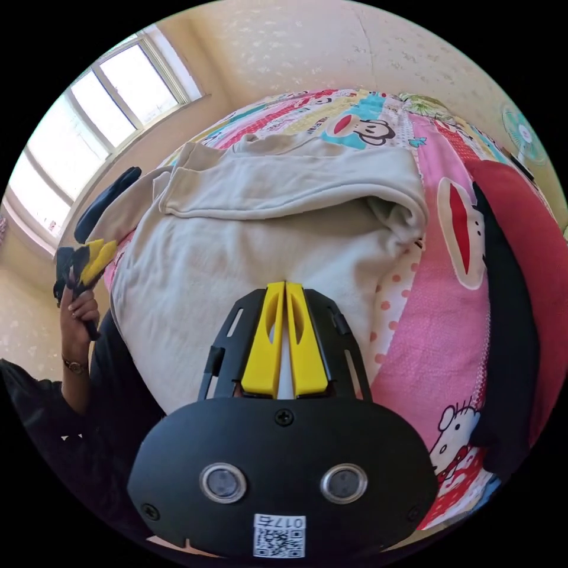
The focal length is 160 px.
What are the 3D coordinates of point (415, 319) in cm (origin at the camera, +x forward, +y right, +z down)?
(16.0, 16.0, 3.7)

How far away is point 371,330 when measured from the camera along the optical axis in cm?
17.4

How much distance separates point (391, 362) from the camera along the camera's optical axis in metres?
0.15

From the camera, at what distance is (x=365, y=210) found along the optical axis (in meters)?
0.22

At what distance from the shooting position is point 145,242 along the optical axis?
1.090 ft

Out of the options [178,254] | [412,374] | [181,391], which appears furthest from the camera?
[178,254]

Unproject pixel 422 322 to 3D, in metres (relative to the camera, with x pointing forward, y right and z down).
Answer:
(0.155, 0.168, 0.041)

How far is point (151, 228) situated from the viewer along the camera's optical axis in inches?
13.68

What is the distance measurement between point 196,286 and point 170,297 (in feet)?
0.20

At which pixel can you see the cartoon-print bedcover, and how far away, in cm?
(414, 331), 15.4 cm

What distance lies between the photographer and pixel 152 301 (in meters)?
0.25

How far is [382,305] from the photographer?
0.18m

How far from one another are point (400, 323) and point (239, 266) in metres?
0.23

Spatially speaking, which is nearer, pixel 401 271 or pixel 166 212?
pixel 401 271

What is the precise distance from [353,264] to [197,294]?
22.6 centimetres

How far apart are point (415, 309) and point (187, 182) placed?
0.56 m

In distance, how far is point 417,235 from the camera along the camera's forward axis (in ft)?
0.54

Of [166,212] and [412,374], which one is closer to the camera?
[412,374]
